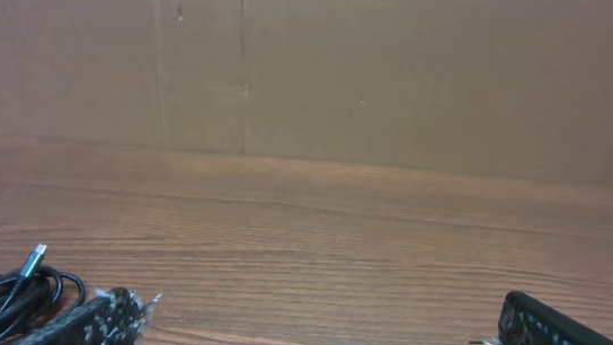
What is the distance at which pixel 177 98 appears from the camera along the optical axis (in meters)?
0.625

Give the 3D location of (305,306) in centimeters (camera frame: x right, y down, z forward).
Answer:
(0.0, 12.3, 33.6)

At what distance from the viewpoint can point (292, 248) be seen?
1.353ft

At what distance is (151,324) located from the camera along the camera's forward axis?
0.314 metres

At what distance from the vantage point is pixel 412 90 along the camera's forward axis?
0.571 m

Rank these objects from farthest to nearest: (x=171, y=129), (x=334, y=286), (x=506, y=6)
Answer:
1. (x=171, y=129)
2. (x=506, y=6)
3. (x=334, y=286)

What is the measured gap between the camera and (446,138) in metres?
0.594

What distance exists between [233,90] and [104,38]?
22.2 centimetres

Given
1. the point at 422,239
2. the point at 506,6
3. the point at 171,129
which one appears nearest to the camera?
the point at 422,239

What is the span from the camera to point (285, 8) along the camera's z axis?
0.548m

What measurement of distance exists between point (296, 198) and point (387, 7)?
308 millimetres

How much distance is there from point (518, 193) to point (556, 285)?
216 millimetres

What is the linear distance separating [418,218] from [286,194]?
184 millimetres

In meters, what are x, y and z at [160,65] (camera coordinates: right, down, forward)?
(-0.237, -0.174, 0.607)

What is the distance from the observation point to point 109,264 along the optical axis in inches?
14.97

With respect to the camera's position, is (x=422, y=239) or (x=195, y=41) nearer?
(x=422, y=239)

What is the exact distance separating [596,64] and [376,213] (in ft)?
1.323

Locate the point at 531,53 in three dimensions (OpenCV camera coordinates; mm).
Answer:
(336, -177, 527)

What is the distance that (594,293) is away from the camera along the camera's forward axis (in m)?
0.355

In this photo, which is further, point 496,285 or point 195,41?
point 195,41

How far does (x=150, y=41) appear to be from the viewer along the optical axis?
1.948 ft

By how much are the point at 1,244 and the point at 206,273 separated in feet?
0.762
